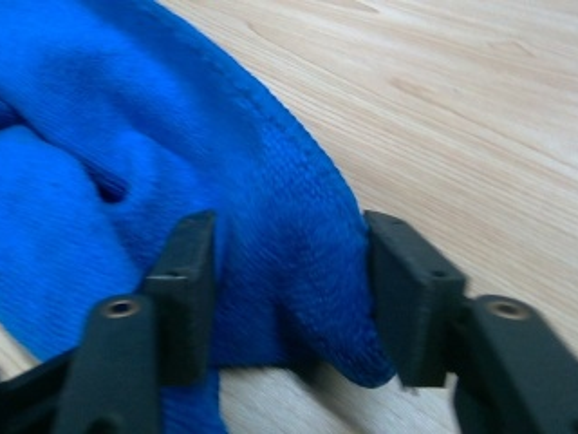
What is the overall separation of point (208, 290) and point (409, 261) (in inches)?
1.63

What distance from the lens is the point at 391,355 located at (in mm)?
83

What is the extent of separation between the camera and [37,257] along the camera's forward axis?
9.2 centimetres

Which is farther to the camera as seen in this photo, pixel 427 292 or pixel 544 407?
pixel 427 292

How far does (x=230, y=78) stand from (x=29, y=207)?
6.3 cm

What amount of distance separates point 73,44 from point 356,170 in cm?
11.7

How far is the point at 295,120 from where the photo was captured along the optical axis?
0.096 meters

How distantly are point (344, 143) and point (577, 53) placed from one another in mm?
137

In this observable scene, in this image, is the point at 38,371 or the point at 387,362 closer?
the point at 38,371

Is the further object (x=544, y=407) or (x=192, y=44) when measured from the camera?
(x=192, y=44)

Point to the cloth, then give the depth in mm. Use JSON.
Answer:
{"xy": [98, 116], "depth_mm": 130}

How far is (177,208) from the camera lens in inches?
4.45

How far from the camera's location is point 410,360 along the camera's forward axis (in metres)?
0.075

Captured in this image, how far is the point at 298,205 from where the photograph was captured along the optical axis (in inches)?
3.60

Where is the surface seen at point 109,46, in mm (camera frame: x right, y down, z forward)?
(-61, -58, 128)

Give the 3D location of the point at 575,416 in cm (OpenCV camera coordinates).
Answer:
(3.3, 2.3, 4.8)

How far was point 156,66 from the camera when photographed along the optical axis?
0.435ft

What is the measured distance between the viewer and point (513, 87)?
197mm
